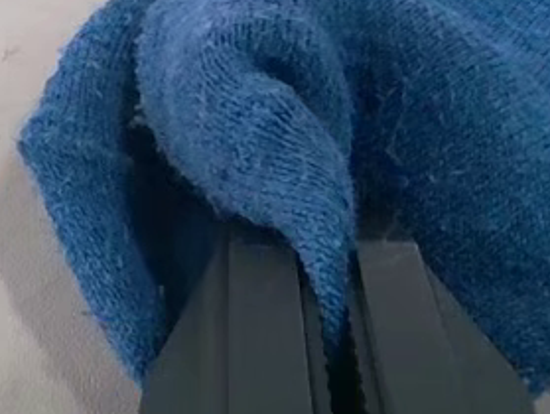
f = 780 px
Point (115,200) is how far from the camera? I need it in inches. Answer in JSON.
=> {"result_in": 3.6}
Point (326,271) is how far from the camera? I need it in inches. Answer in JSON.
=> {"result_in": 2.9}
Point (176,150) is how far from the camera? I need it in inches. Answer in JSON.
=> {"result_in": 3.4}
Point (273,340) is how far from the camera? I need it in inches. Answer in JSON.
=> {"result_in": 2.6}
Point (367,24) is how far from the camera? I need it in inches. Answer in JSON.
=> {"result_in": 3.9}
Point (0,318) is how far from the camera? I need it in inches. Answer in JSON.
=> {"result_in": 4.1}
